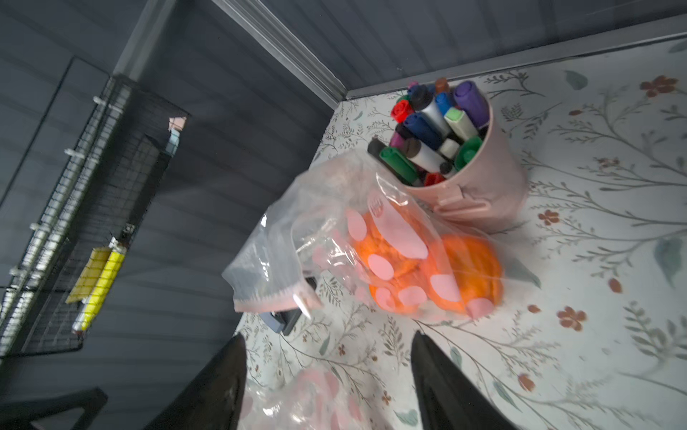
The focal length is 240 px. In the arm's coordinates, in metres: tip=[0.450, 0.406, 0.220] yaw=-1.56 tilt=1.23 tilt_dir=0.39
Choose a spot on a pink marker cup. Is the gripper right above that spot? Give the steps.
Pink marker cup: pixel (468, 194)
Going straight down, the gripper lands at: (499, 373)
Gap right in the picture ≈ 0.042 m (as if seen from straight overhead; perspective puts the point's pixel left of the landing spot)
Gap up in the picture ≈ 0.108 m
Picture right, in the arm's axes = (cos(yaw), sin(yaw)) = (cos(-1.56), sin(-1.56)) = (0.011, -1.000)
Picture up, in the arm's axes = (-sin(yaw), cos(yaw)) = (1.000, 0.011)
Move = gap right × picture right + gap up × picture up = 0.042 × (0.011, -1.000) + 0.108 × (1.000, 0.011) = (0.108, -0.041) m
New position = tip + move = (0.450, 0.406) + (0.108, -0.041) = (0.558, 0.365) m
Length of the move = √(0.108² + (-0.041)²) = 0.116 m
Lined up (within 0.02 m)? 0.116 ≥ 0.02, so no
